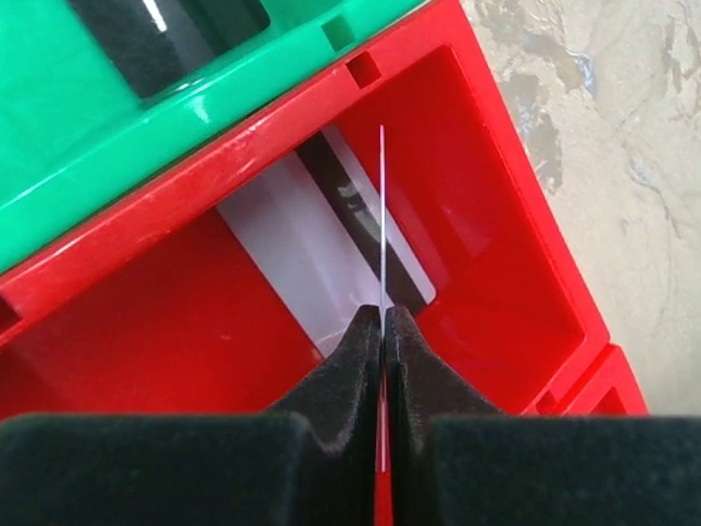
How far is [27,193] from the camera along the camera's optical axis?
0.100 meters

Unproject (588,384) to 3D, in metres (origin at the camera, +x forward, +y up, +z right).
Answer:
(0.168, -0.038, 0.074)

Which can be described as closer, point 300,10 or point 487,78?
point 487,78

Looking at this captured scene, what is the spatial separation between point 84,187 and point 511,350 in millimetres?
139

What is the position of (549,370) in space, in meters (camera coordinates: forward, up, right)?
(0.169, -0.033, 0.062)

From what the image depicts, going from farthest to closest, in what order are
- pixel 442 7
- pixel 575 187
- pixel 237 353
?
pixel 575 187
pixel 237 353
pixel 442 7

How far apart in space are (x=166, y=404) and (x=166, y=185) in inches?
4.04

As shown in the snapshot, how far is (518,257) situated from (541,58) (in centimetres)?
13.2

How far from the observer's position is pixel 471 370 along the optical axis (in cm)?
19.3

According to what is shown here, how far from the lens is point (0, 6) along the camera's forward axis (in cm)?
15.9

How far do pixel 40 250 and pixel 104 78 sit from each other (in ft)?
0.298

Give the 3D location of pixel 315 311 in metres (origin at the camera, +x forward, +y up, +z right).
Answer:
(0.208, -0.018, -0.013)

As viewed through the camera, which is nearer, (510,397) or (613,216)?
(510,397)

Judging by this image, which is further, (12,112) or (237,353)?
(237,353)

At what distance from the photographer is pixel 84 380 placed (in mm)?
176

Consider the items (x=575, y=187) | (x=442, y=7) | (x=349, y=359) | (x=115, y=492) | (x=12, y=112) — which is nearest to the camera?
(x=115, y=492)

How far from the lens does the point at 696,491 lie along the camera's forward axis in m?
0.030

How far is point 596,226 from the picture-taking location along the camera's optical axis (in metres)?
0.283

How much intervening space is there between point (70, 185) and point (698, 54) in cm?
34.9

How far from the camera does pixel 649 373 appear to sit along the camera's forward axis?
313 millimetres

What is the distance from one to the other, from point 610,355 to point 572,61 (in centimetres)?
16.1

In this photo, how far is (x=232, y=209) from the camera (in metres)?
0.190

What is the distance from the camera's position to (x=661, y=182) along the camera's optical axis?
0.306 m
